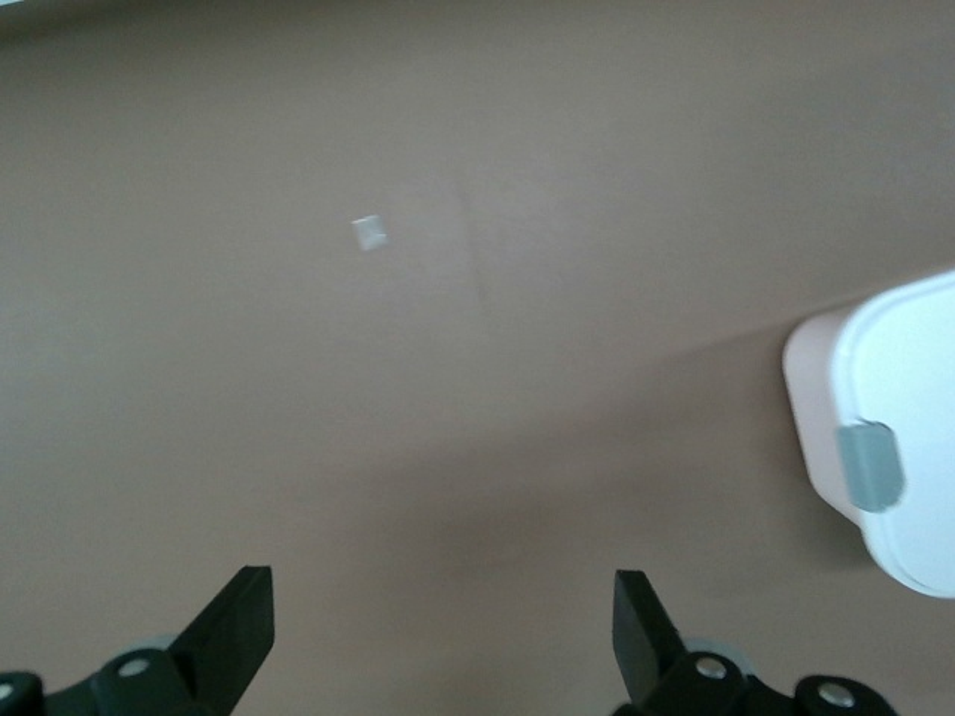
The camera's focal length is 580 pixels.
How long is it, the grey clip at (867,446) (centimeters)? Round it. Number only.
7

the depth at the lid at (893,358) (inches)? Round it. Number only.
16

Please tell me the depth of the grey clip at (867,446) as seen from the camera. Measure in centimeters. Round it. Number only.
42

